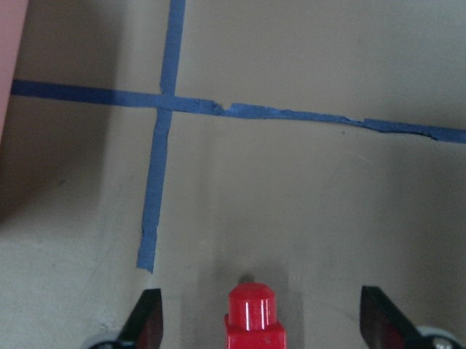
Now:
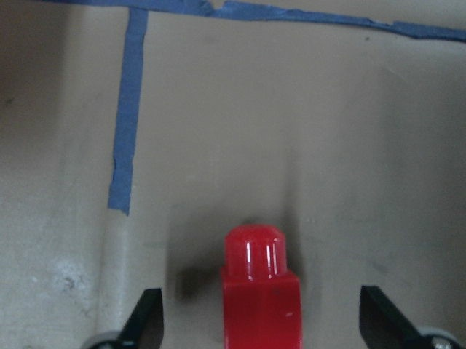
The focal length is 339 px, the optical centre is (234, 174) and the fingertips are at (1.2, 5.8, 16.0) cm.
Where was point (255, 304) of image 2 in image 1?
out of view
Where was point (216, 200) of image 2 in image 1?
[222, 261]
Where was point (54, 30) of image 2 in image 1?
[98, 126]
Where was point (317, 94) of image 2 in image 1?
[303, 176]
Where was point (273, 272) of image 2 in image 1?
[266, 323]
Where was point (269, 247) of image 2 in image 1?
[263, 304]
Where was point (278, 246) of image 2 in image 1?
[270, 303]
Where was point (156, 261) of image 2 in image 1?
[174, 311]
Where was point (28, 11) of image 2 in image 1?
[77, 110]
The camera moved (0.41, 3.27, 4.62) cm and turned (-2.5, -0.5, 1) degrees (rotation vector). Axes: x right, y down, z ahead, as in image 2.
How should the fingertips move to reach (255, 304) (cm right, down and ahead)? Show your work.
Same point in image 1: out of view, so can't triangulate
Estimated depth ~ 13.6 cm
Right of the camera = (x - centre x) * depth / focal length = (255 - 234) * 13.6 / 339 = 0.8 cm
Down from the camera = (y - centre y) * depth / focal length = (304 - 174) * 13.6 / 339 = 5.2 cm
Offset = (right, down, depth) - fingertips = (0.8, 5.2, 13.6) - (1.2, 5.8, 16.0) = (-0.4, -0.6, -2.4) cm
Between the fingers? yes
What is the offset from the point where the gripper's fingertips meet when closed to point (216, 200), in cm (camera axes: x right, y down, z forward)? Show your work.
Same point in image 1: (222, 261)
Lens distortion: small
Corrected for the turn = (222, 261) rotated by (2.5, 0.5, -1) degrees = (226, 246)
Disparity in y = 246 - 200 = 46 px
Pixels from centre = 246 - 174 = 72 px
Depth = (focal length * move down - pixels from centre * move ahead) / disparity = (339 * 3.27 - 72 * 4.62) / 46 = (1108.53 - 332.64) / 46 = 775.89 / 46 = 16.9 cm
Right of the camera = (x - centre x) * depth / focal length = (216 - 234) * 16.9 / 339 = -0.9 cm
Down from the camera = (y - centre y) * depth / focal length = (200 - 174) * 16.9 / 339 = 1.3 cm
Offset = (right, down, depth) - fingertips = (-0.9, 1.3, 16.9) - (1.2, 5.8, 16.0) = (-2.1, -4.5, 0.9) cm
Between the fingers? no
